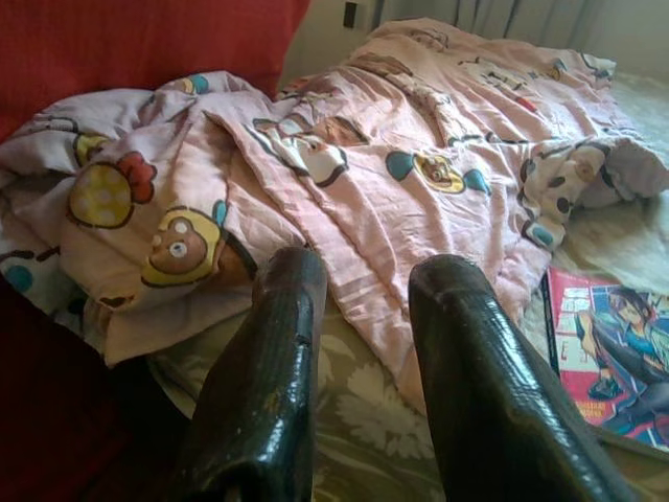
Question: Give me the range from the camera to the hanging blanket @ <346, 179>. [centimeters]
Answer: The hanging blanket @ <346, 179> sits about 47 cm away.

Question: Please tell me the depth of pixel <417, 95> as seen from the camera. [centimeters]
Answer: Maybe 83 cm.

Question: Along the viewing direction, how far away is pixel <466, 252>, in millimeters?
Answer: Estimated at 470 mm.

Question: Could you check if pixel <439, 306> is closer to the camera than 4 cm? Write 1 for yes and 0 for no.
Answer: 0

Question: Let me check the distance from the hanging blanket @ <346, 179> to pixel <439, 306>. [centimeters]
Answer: They're about 40 cm apart.

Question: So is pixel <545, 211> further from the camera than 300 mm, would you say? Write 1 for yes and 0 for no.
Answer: 1

